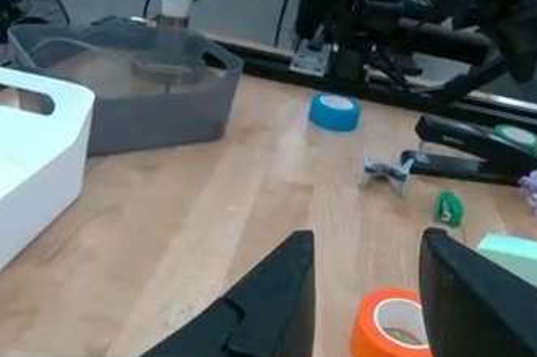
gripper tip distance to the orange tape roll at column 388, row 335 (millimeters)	223
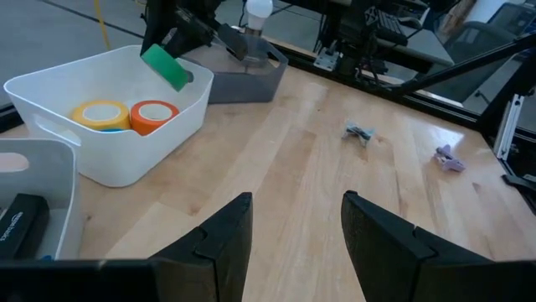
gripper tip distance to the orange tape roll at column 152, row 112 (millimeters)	309
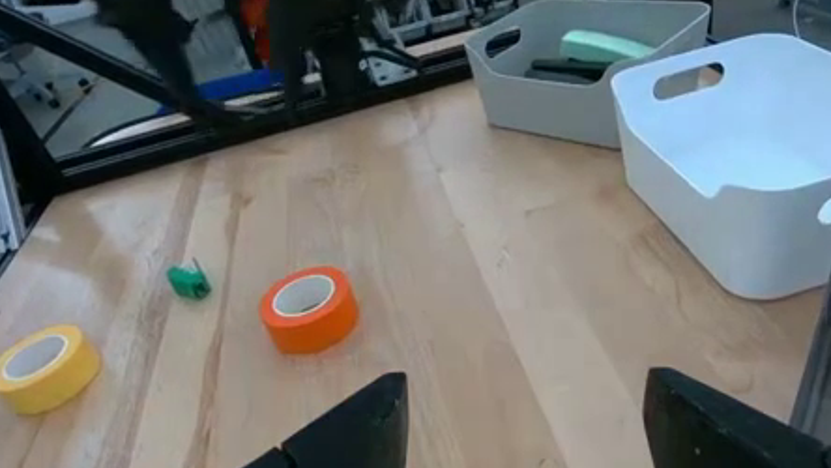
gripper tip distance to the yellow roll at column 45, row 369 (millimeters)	400
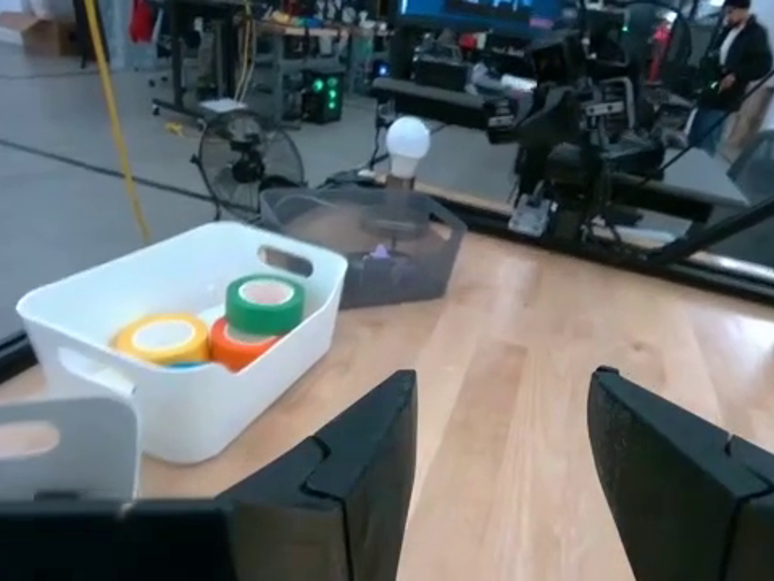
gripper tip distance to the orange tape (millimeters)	323
